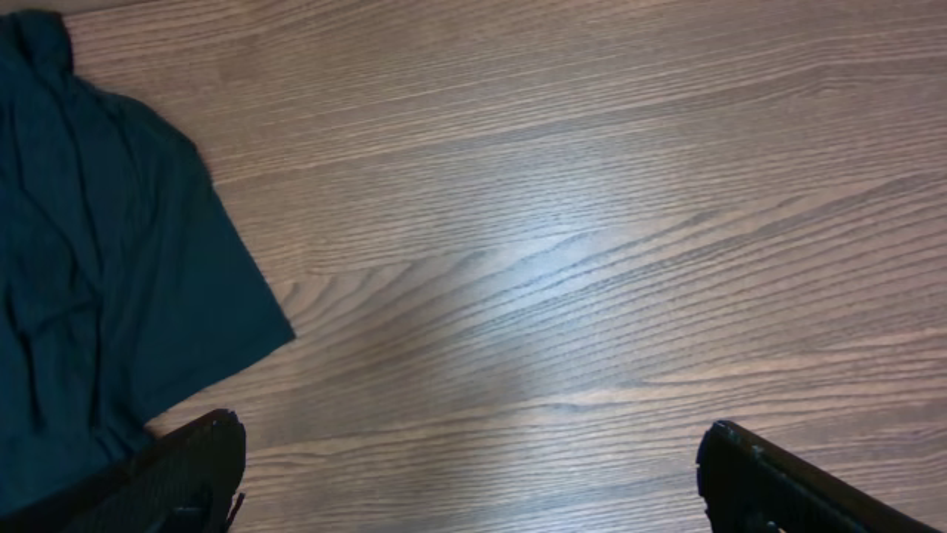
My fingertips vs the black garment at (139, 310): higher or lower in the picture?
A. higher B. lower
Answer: B
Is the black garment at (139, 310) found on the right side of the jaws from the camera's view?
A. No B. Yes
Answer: A
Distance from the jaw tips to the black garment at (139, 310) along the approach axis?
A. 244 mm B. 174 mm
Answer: A
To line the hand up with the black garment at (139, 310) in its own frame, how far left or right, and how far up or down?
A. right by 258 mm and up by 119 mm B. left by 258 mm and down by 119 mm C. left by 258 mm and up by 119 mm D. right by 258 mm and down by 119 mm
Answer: B
